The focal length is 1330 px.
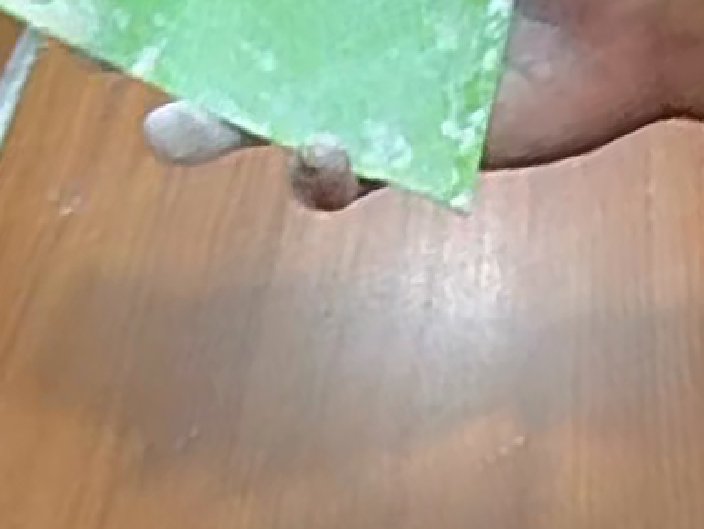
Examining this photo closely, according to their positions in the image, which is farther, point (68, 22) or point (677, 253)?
point (677, 253)

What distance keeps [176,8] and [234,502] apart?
1.098ft

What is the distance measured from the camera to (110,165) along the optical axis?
728mm

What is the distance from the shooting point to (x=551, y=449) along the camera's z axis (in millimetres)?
667

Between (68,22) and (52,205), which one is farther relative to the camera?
(52,205)

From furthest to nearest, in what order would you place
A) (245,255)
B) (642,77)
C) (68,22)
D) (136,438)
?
(245,255) > (136,438) > (642,77) > (68,22)

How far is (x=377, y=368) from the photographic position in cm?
68.8

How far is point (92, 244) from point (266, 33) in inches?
14.71

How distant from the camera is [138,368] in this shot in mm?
670

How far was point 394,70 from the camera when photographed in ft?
1.213

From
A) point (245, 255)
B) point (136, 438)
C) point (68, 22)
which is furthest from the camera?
point (245, 255)

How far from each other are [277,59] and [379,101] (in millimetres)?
31

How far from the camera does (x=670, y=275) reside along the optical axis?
0.730 m

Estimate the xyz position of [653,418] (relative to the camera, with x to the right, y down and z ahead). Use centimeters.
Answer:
(14.9, 7.5, 68.2)

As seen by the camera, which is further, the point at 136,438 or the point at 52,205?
the point at 52,205

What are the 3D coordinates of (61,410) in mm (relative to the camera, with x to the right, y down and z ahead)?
(-142, 71, 651)

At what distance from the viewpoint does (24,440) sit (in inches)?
25.18

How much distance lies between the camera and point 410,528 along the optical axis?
2.084ft

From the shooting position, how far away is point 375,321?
0.702 m

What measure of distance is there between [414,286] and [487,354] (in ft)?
0.174

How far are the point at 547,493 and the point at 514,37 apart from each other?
32.6 cm

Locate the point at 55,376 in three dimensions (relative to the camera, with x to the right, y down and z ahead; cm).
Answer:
(-14.7, 5.5, 66.2)

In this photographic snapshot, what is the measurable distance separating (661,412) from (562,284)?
8.3cm
